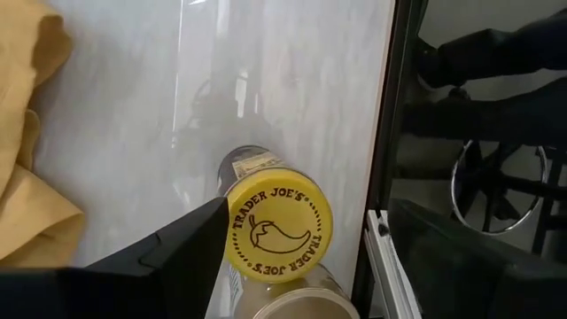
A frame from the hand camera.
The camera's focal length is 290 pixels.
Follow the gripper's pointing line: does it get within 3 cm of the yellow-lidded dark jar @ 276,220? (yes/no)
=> Yes.
